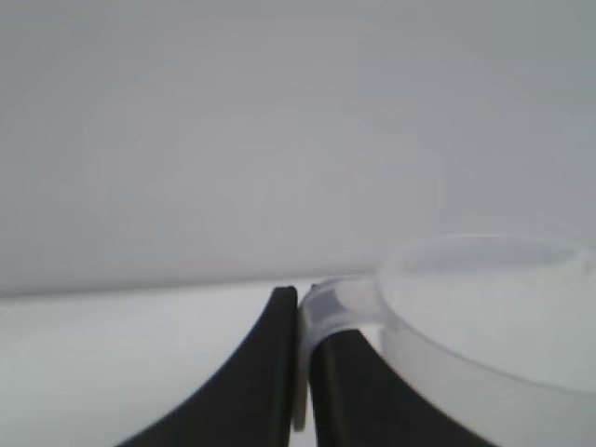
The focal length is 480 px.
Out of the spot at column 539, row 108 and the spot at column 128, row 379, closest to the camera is the spot at column 128, row 379.
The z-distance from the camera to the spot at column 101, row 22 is 25.7 centimeters.
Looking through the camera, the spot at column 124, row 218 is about 30.3 centimeters away.
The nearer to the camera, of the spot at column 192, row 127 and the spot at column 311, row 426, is the spot at column 311, row 426.
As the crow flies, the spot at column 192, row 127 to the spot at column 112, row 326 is 13.0 centimeters.
